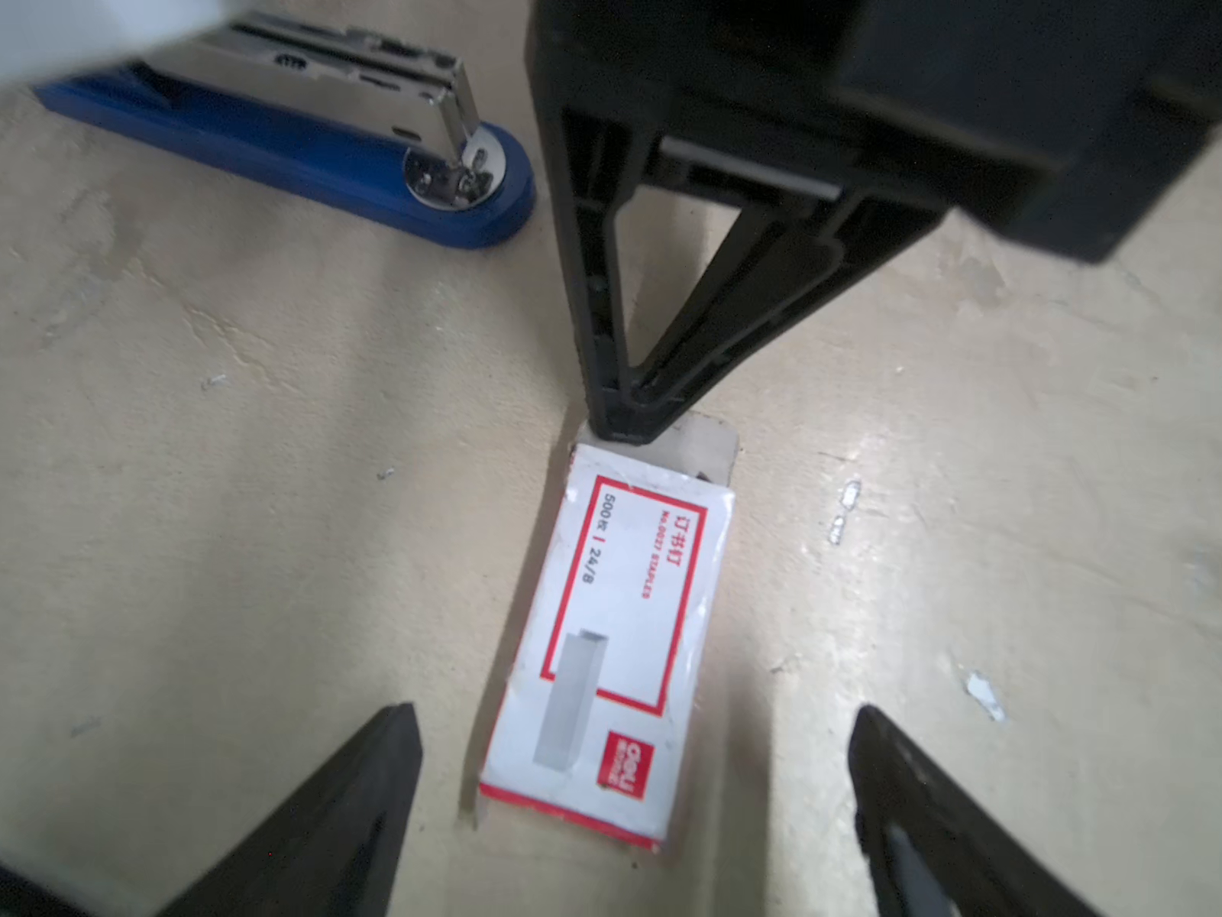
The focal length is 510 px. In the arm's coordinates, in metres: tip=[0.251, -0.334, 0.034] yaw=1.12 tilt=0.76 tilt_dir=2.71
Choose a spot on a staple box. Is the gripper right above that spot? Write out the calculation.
Staple box: at (613, 635)
Going straight down, the gripper lands at: (624, 724)
Gap right in the picture ≈ -0.002 m
Gap up in the picture ≈ 0.017 m
Picture right, in the arm's axes = (cos(yaw), sin(yaw)) = (cos(1.12), sin(1.12)) = (0.436, 0.900)
Picture up, in the arm's axes = (-sin(yaw), cos(yaw)) = (-0.900, 0.436)
Move = gap right × picture right + gap up × picture up = -0.002 × (0.436, 0.900) + 0.017 × (-0.900, 0.436) = (-0.016, 0.006) m
New position = tip + move = (0.251, -0.334) + (-0.016, 0.006) = (0.235, -0.328) m
Distance to move = √((-0.016)² + 0.006²) = 0.017 m
Lined up (within 0.02 m)? 0.017 < 0.02, so yes
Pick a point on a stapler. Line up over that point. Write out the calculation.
Stapler: at (367, 174)
Going straight down, the gripper lands at: (624, 724)
Gap right in the picture ≈ -0.071 m
Gap up in the picture ≈ 0.130 m
Picture right, in the arm's axes = (cos(yaw), sin(yaw)) = (cos(1.12), sin(1.12)) = (0.436, 0.900)
Picture up, in the arm's axes = (-sin(yaw), cos(yaw)) = (-0.900, 0.436)
Move = gap right × picture right + gap up × picture up = -0.071 × (0.436, 0.900) + 0.130 × (-0.900, 0.436) = (-0.148, -0.007) m
New position = tip + move = (0.251, -0.334) + (-0.148, -0.007) = (0.103, -0.341) m
Distance to move = √((-0.148)² + (-0.007)²) = 0.148 m
Already lined up (within 0.02 m)? 0.148 ≥ 0.02, so no
